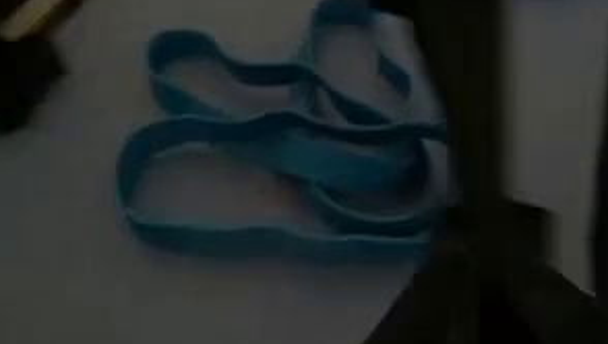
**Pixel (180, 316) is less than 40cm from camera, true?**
Yes.

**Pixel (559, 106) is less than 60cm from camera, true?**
Yes.

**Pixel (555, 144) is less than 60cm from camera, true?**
Yes.

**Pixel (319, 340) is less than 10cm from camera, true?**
No.

